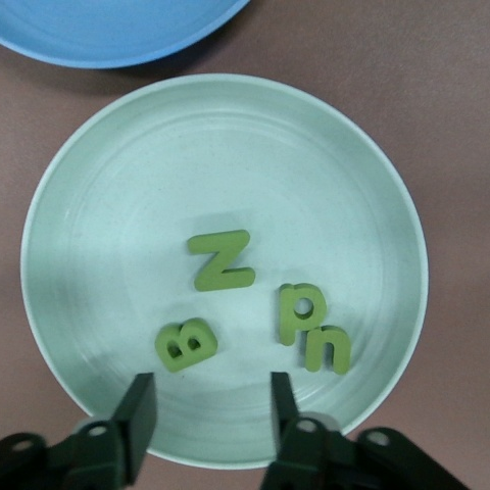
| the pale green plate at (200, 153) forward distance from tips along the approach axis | 5.1 centimeters. |
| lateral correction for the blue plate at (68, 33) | Left. |
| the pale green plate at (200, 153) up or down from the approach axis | Up. |
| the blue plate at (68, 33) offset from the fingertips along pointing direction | 4.4 centimeters. |
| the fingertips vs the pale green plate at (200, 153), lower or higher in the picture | Lower. |
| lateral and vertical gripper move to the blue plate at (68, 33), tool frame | 7.0 centimeters left, 15.9 centimeters up. |
